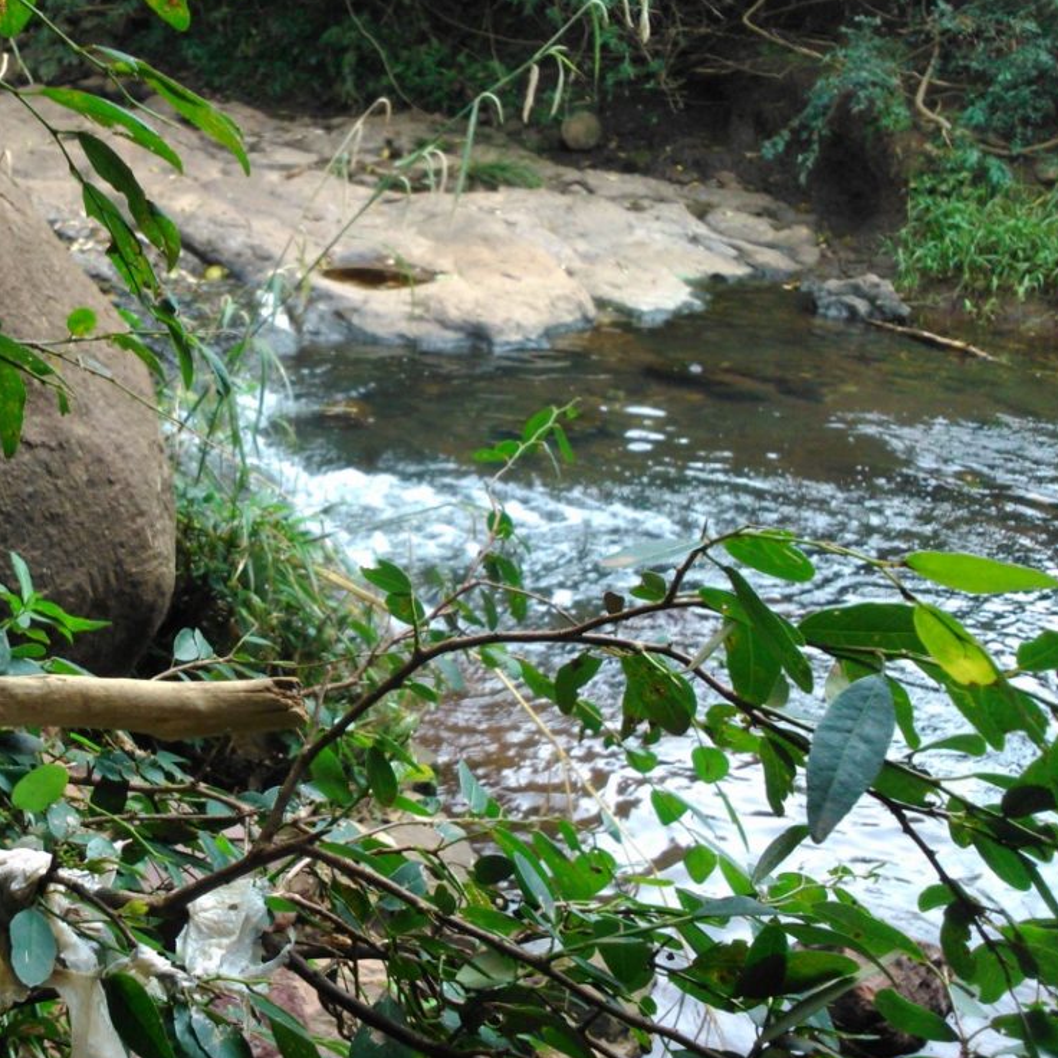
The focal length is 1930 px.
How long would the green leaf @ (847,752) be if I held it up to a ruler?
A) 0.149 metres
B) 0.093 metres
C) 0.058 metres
B)
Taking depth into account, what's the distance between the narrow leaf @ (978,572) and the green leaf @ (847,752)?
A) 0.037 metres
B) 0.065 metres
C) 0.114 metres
C)
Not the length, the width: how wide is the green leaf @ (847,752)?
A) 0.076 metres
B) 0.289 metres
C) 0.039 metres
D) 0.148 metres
C)
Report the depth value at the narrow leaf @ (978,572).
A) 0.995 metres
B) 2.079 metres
A)
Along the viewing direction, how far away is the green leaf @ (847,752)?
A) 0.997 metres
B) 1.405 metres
A)
